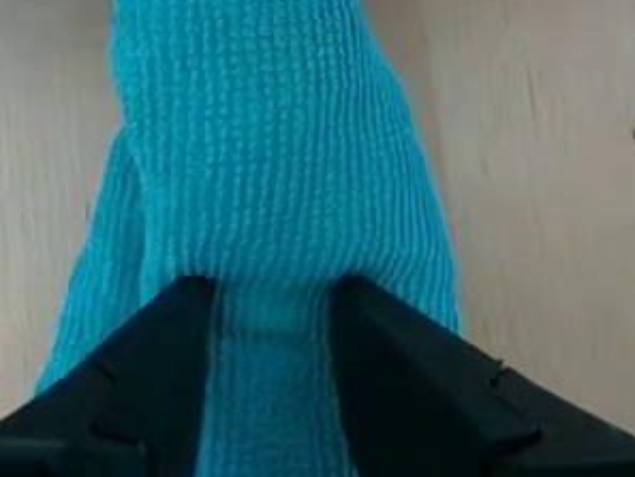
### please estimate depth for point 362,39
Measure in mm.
Around 111 mm.

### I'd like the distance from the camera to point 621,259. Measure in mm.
Around 132 mm.

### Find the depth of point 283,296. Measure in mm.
Around 104 mm.

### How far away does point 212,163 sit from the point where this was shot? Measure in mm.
Around 102 mm.

